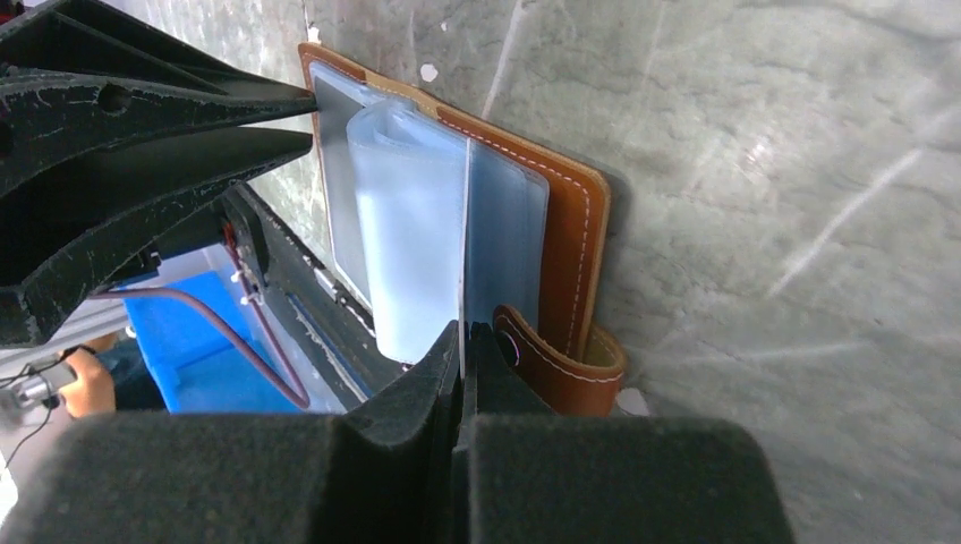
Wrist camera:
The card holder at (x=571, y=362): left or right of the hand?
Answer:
right
